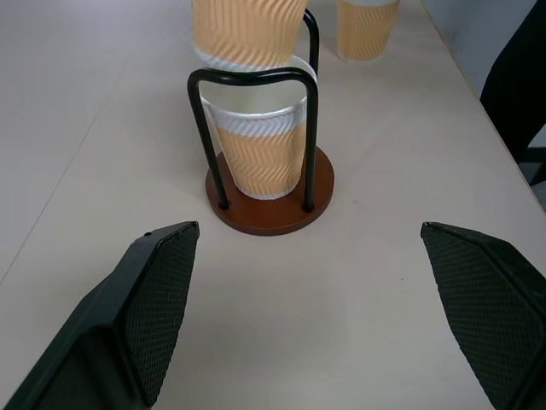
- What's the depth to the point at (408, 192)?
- 27 centimetres
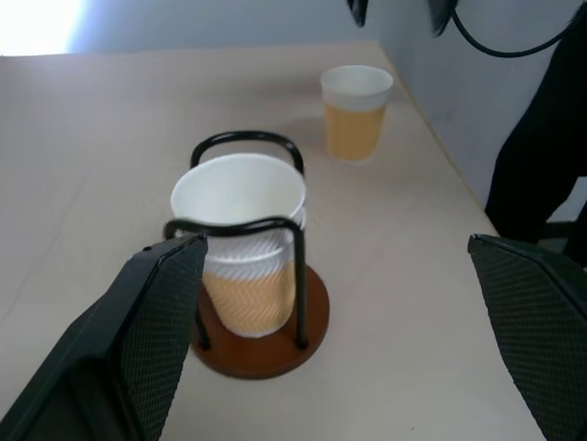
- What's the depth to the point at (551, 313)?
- 7 centimetres
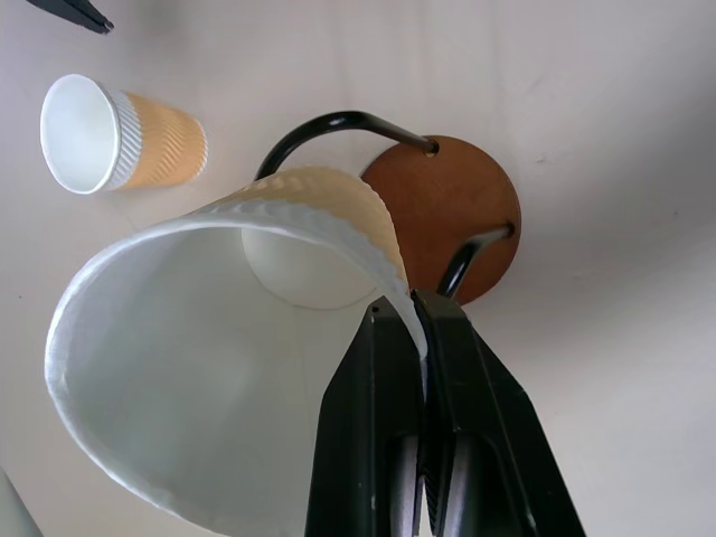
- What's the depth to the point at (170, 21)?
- 32 centimetres
